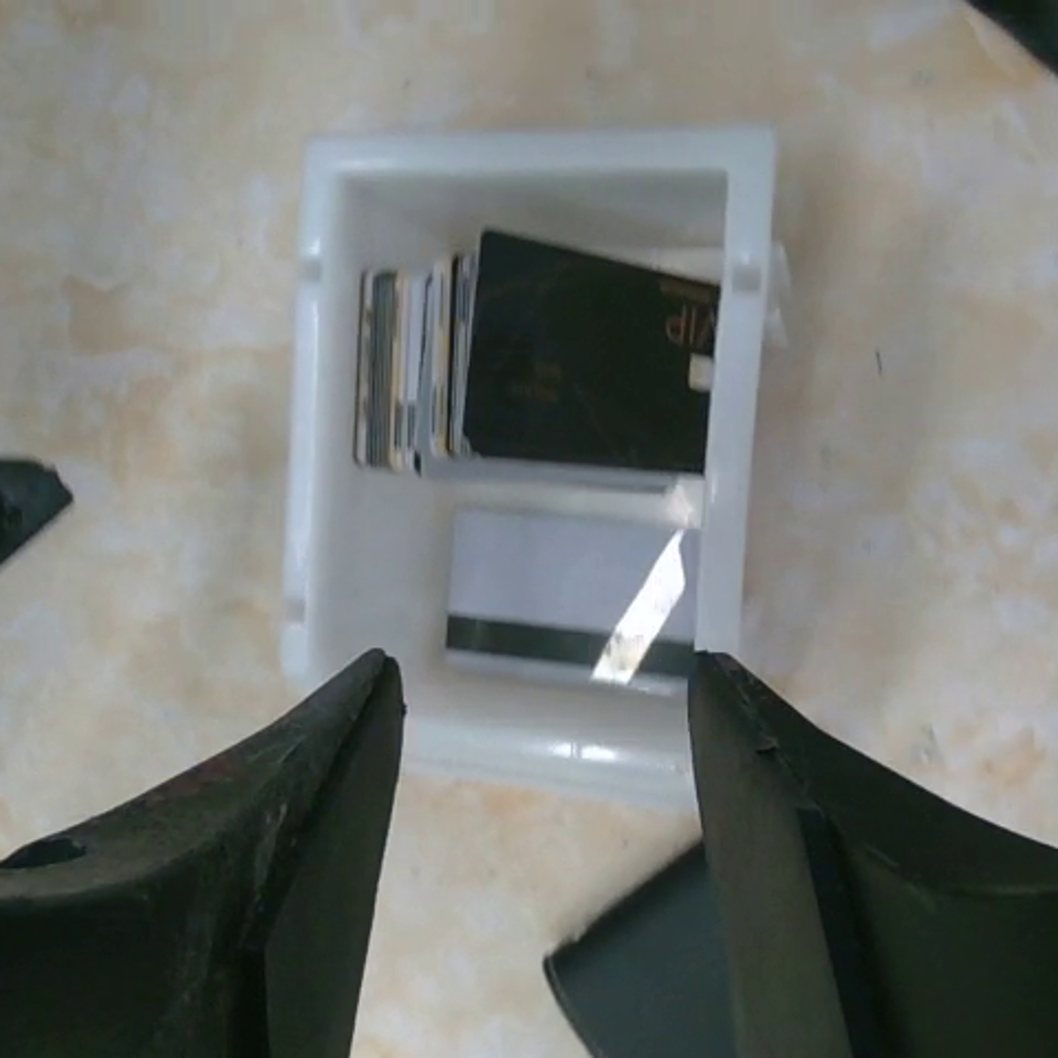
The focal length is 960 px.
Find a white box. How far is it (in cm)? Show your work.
Location: (653, 197)
Endpoints: (291, 445), (749, 467)
Apparent span = sqrt((749 - 291)^2 + (467 - 445)^2) = 459 px
Actual span: about 11.9 cm
Depth = focal length * actual span / apparent span = 960 * 11.9 / 459 = 24.9 cm
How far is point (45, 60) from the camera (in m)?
0.352
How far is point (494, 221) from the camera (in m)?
0.256
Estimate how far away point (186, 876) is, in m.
0.067
